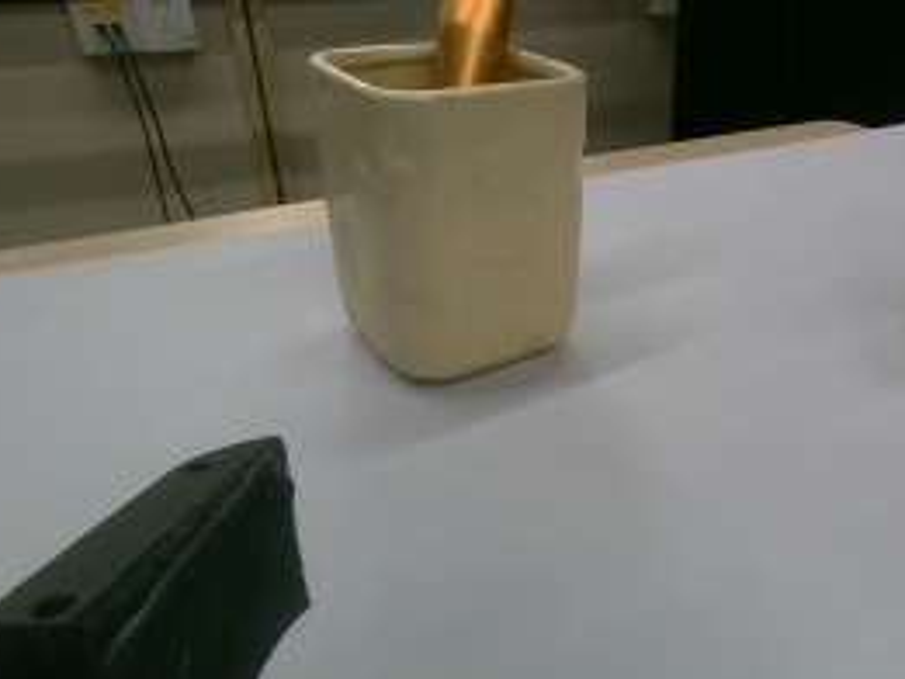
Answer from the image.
1. will need to grip the cup at pixel (452, 199), how wide is it
No need to be exact.
9 centimetres
2. Looking at this photo, what's the depth of the cup at pixel (452, 199)? No need to be exact.
25 centimetres
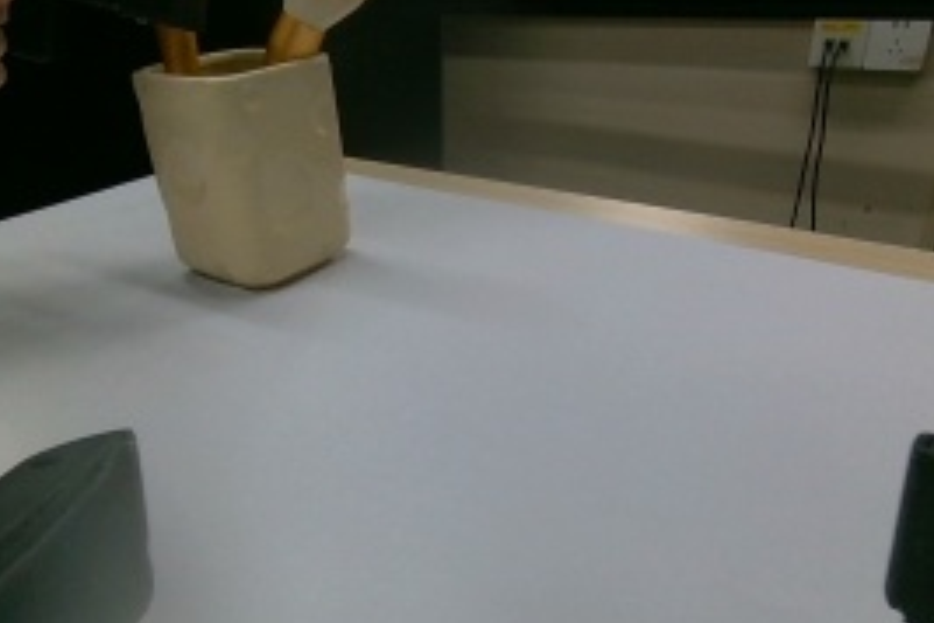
3. Looking at this photo, what's the depth of the cup at pixel (246, 159)? No need to be exact.
37 centimetres
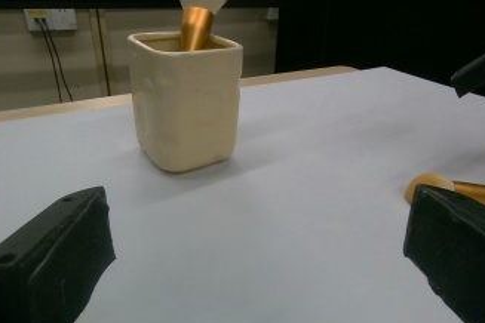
4. Looking at this photo, what's the depth of the loose brush at pixel (482, 193)? No need to be exact.
27 centimetres
